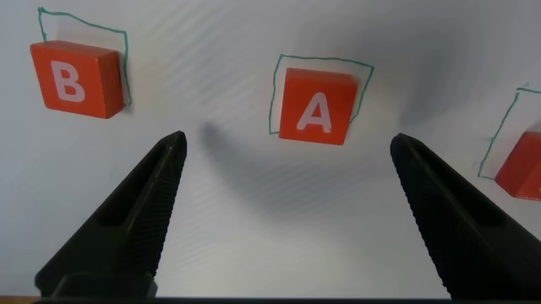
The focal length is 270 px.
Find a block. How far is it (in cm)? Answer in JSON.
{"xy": [78, 67], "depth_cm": 11.6}
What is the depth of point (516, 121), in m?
0.13
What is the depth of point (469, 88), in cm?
12.0
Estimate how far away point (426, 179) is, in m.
0.10
